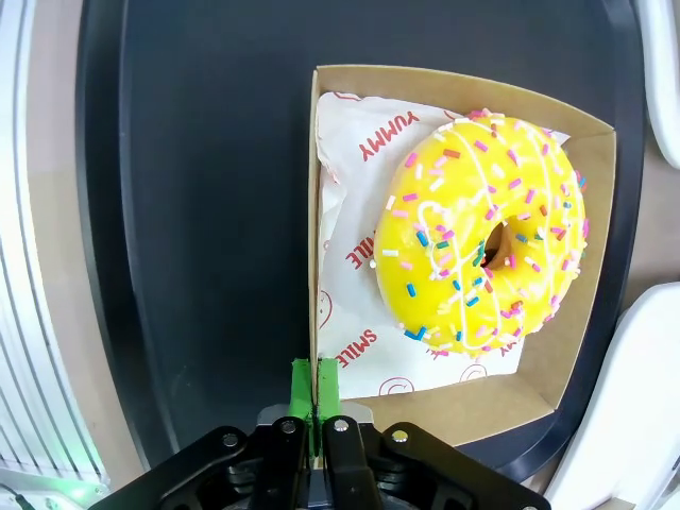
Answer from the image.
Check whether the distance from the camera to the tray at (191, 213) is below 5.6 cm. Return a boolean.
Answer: false
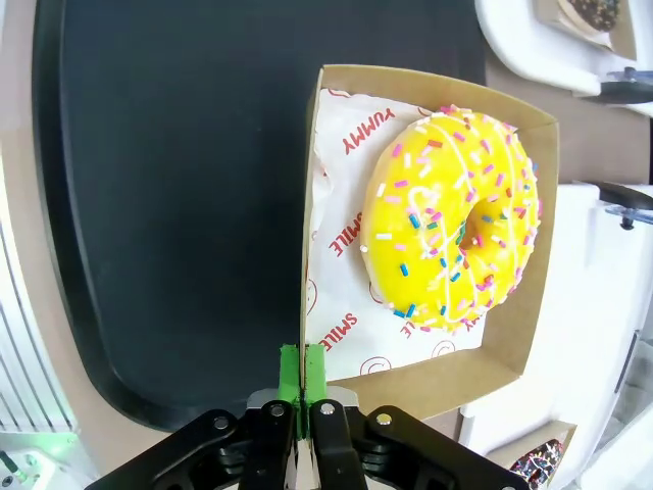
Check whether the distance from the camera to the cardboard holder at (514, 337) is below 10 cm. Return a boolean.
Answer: false
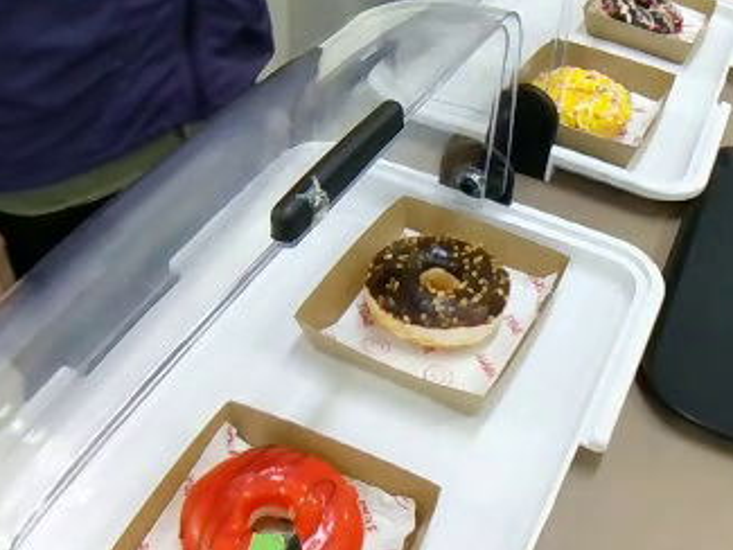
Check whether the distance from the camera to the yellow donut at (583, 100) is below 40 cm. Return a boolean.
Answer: false
